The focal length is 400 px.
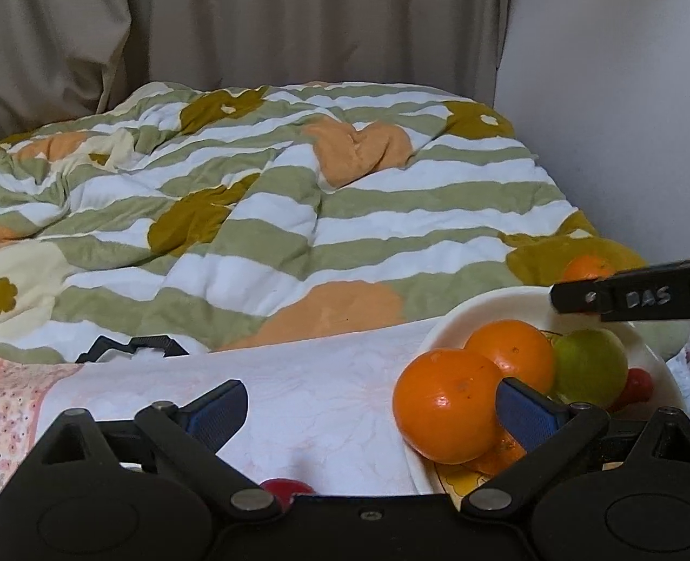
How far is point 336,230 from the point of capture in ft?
2.149

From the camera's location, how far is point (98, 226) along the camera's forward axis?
0.626m

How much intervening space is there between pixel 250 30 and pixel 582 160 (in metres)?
0.999

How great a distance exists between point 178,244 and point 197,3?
83.1cm

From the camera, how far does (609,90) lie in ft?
2.198

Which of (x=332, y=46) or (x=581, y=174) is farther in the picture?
(x=332, y=46)

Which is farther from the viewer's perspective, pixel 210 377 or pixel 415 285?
pixel 415 285

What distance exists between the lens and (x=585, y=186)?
32.56 inches

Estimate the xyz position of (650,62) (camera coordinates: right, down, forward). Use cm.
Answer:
(58.0, -43.5, 53.1)

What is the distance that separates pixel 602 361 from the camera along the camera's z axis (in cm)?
20.5

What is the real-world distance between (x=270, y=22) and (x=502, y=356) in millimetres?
1203

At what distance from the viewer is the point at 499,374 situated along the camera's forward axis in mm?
184

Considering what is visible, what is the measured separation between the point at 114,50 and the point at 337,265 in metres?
0.912

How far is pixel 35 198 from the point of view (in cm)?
67.2

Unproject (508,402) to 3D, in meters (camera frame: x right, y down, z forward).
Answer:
(0.057, 0.043, 0.128)

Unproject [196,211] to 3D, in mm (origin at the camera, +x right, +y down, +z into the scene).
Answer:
(-245, -114, 626)

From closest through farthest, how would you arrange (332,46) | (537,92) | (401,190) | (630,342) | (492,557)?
(492,557), (630,342), (401,190), (537,92), (332,46)

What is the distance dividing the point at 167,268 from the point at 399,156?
0.483 m

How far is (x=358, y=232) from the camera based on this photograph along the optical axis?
65.0 cm

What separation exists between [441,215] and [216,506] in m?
0.650

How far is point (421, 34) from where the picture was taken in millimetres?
1120

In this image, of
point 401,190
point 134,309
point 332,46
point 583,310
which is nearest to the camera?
point 583,310

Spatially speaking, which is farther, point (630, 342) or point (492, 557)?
point (630, 342)
